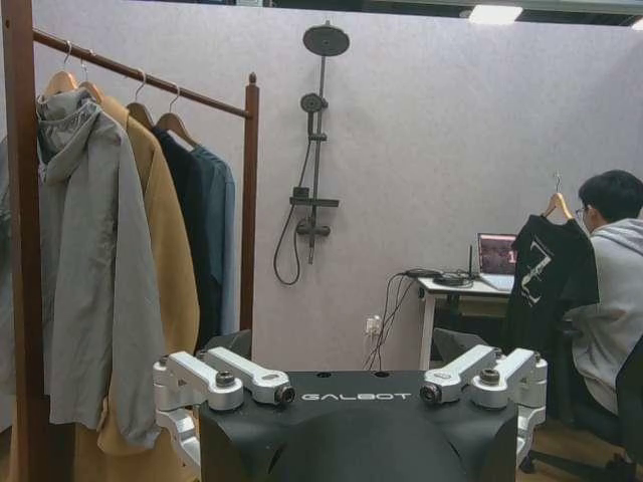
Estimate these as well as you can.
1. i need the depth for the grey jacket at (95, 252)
roughly 2.6 feet
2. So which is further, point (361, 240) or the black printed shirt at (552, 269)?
point (361, 240)
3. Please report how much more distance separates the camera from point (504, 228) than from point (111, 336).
roughly 5.0 feet
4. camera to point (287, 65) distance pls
roughly 7.4 feet
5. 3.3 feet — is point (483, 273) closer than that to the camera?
no
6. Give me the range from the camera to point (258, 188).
roughly 7.7 feet
